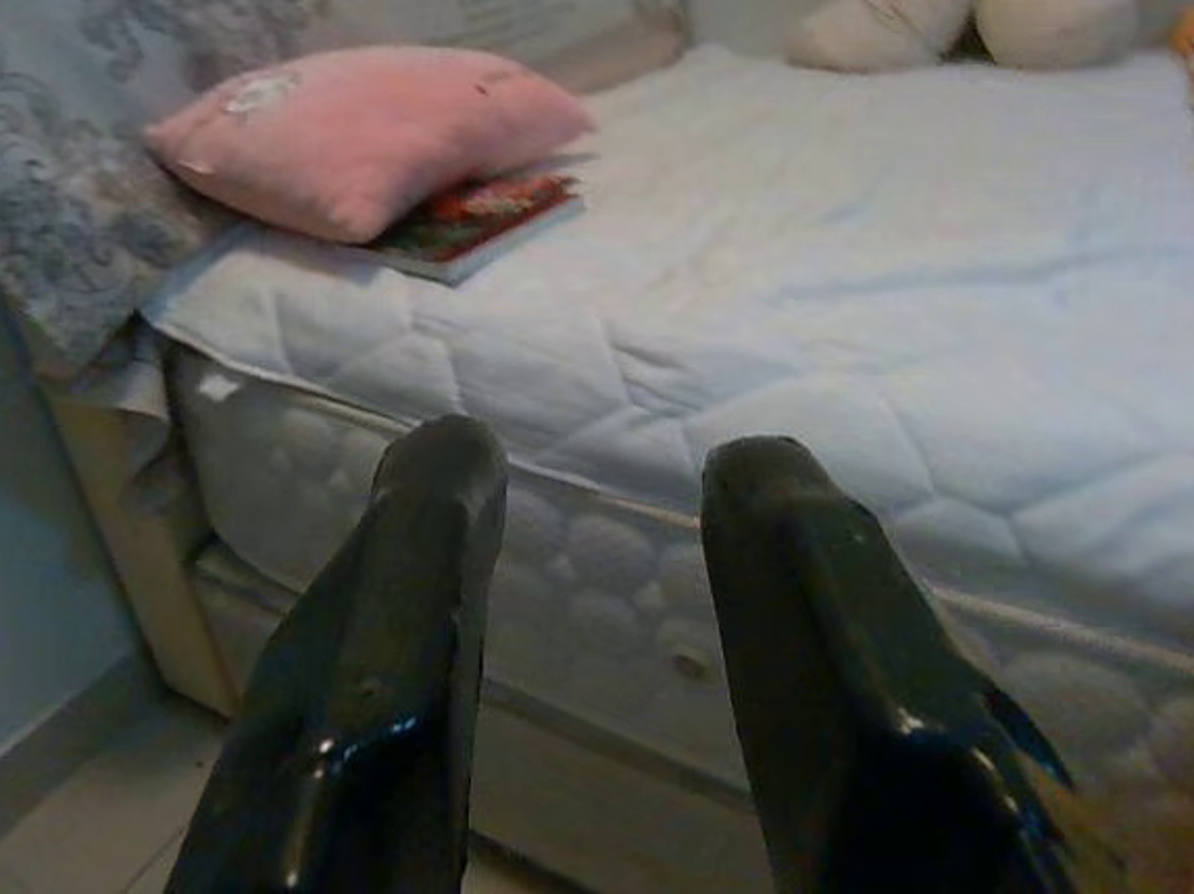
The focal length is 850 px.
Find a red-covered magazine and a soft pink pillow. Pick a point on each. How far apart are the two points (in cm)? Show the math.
Red-covered magazine: pixel (480, 221), depth ≈ 70.2 cm
Soft pink pillow: pixel (359, 136), depth ≈ 68.0 cm
Gap in the image plane ≈ 11.5 cm
Depth gap = 70.2 − 68.0 = 2.2 cm
Total distance = √(gap in the image plane² + depth gap²) = √(11.5² + 2.2²) = 11.7 cm
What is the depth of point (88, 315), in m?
0.663
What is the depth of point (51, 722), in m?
0.915
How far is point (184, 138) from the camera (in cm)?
71.1
